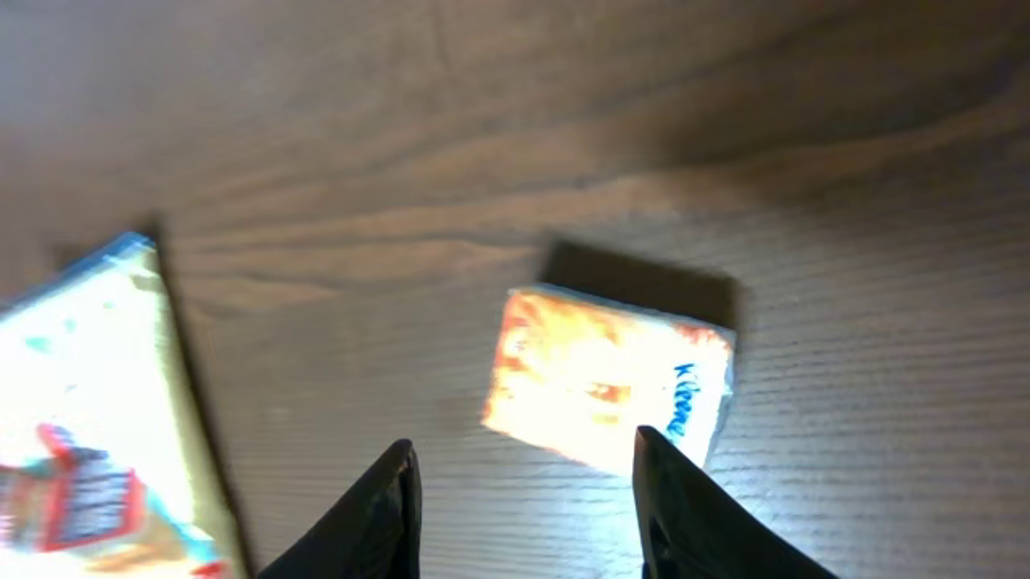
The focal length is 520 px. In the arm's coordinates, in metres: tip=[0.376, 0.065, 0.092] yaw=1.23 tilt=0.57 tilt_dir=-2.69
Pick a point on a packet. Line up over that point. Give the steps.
Packet: at (609, 367)
Spot straight below the gripper: (610, 390)
Error right in the picture ≈ 0.000 m
Error up in the picture ≈ 0.007 m
Picture right, in the arm's axes = (cos(yaw), sin(yaw)) = (cos(1.23), sin(1.23)) = (0.334, 0.942)
Picture up, in the arm's axes = (-sin(yaw), cos(yaw)) = (-0.942, 0.334)
Move = error right × picture right + error up × picture up = 0.000 × (0.334, 0.942) + 0.007 × (-0.942, 0.334) = (-0.007, 0.002) m
Target = tip + move = (0.376, 0.065) + (-0.007, 0.002) = (0.369, 0.067) m
Distance to move = √((-0.007)² + 0.002²) = 0.007 m
Lined up before the move (within 0.02 m)? 0.007 < 0.02, so yes
